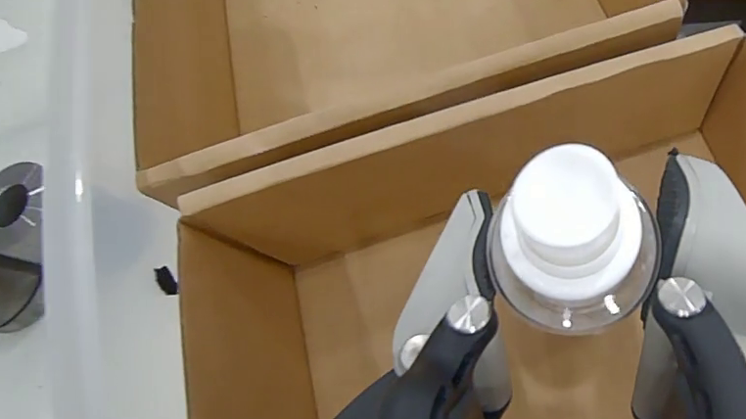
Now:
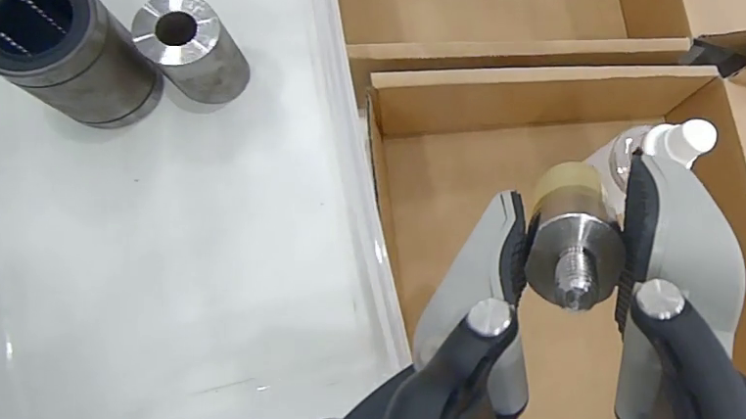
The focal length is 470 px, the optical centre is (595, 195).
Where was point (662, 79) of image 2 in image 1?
[652, 70]
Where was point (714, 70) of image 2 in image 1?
[734, 31]
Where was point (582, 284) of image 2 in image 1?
moved
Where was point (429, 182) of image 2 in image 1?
[360, 320]
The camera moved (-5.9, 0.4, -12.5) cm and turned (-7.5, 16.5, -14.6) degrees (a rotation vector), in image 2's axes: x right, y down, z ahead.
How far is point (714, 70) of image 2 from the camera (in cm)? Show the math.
Match in image 1: (734, 31)
Lens distortion: small
With the camera's turn undone = (734, 31) rotated by (7.5, -16.5, 14.6) degrees = (643, -6)
Disparity in y = -6 - 70 = -76 px
Pixels from centre = -6 - 195 = -201 px
Depth = (focal length * move down - pixels from centre * move ahead) / disparity = (470 * 0.4 - (-201) * (-12.5)) / (-76) = (188 - 2512.5) / (-76) = -2324.5 / (-76) = 30.6 cm
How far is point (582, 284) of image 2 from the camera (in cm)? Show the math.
Match in image 1: it moved, so can't triangulate
Depth ~ 10.7 cm
